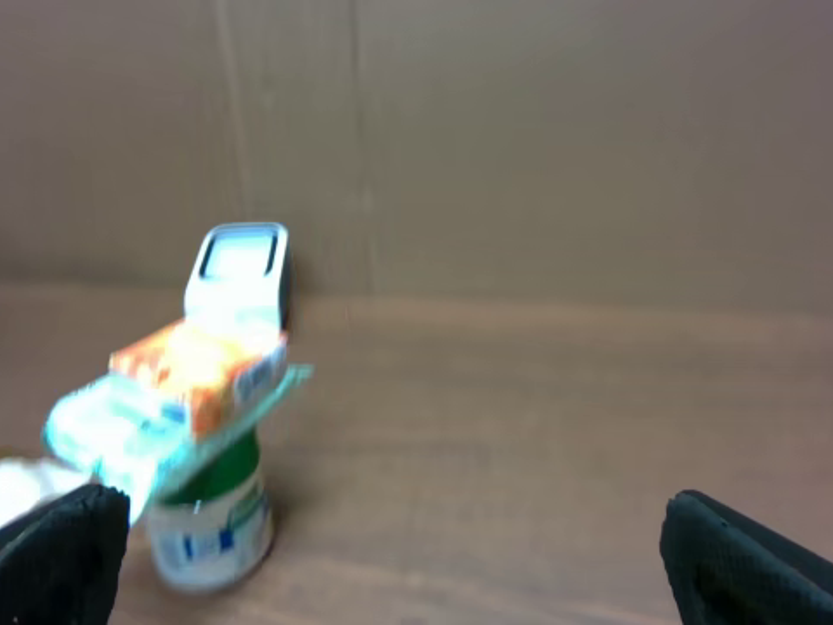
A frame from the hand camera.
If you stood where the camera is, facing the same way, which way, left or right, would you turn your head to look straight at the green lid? left
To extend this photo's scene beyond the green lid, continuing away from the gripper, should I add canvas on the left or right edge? left
